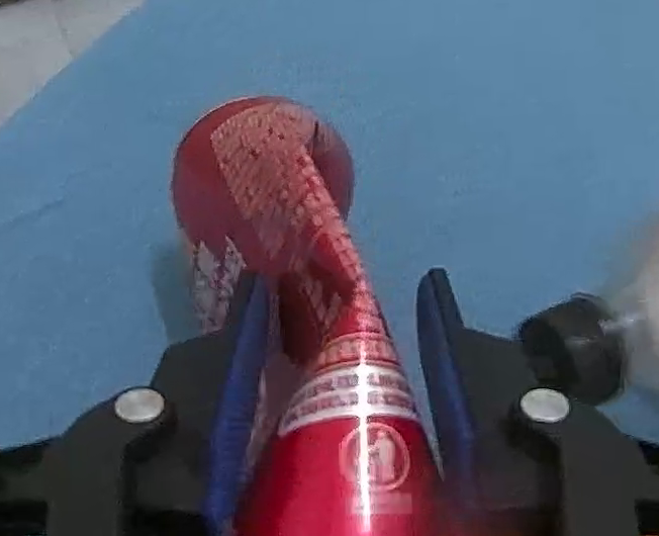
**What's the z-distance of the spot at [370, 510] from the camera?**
8.6 centimeters.

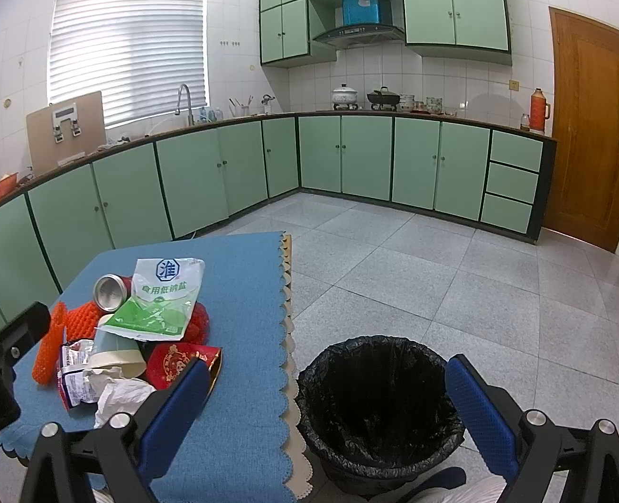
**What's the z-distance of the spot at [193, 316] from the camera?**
37.6 centimeters.

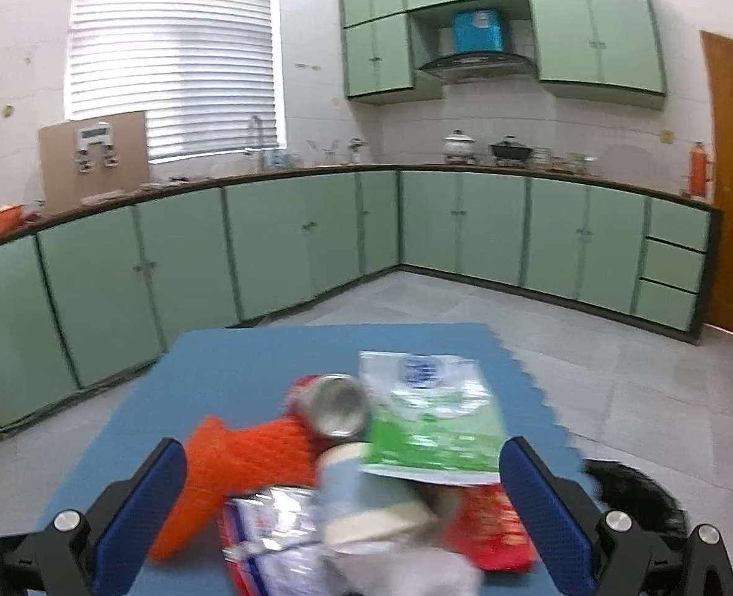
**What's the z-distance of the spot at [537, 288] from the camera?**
222.9 centimeters.

